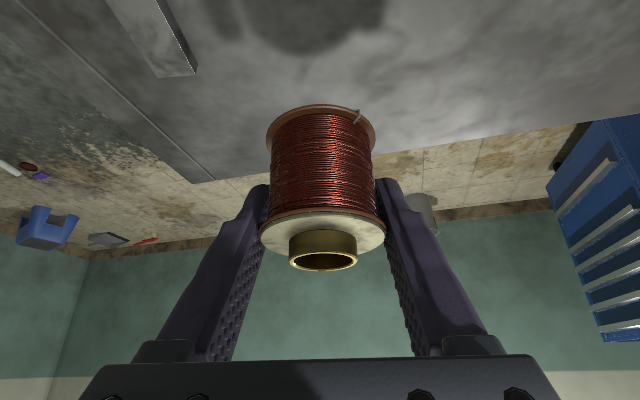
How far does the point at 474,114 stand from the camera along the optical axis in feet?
0.669

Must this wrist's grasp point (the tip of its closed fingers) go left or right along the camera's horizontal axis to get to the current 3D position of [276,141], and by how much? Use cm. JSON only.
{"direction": "left", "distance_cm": 2.1}

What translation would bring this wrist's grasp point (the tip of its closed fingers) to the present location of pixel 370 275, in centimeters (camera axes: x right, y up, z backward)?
(37.3, -56.3, -224.7)

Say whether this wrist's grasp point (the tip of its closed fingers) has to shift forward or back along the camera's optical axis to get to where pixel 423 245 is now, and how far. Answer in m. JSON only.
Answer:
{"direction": "back", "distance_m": 0.061}

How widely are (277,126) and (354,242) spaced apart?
5.9 cm

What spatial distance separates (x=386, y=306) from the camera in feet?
7.520

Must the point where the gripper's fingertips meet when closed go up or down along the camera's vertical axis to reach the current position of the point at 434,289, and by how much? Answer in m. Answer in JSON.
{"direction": "down", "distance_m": 0.026}

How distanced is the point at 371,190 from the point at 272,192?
39 mm

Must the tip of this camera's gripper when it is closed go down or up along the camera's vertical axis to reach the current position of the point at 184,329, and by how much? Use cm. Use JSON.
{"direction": "down", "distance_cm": 3.5}

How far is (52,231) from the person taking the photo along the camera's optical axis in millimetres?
2337

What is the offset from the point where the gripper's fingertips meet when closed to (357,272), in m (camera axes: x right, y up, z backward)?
(0.281, -0.549, -2.281)

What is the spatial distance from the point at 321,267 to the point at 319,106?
0.217ft

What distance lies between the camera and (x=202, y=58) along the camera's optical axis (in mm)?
163

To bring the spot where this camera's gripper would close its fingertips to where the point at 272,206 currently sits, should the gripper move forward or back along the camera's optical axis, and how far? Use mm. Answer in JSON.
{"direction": "back", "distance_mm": 43}

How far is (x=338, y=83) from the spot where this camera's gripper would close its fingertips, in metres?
0.064

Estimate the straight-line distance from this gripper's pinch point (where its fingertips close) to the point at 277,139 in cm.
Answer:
4.3

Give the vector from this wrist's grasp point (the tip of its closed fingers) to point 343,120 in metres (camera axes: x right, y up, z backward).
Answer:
(0.007, 0.030, 0.036)

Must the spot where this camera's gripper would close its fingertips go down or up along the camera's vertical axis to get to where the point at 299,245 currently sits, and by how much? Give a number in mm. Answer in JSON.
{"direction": "down", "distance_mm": 19}

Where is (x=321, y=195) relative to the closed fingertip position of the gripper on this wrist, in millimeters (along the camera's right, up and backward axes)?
(-2, -1, 54)

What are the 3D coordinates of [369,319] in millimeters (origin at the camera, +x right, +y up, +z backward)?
(348, -840, -2284)
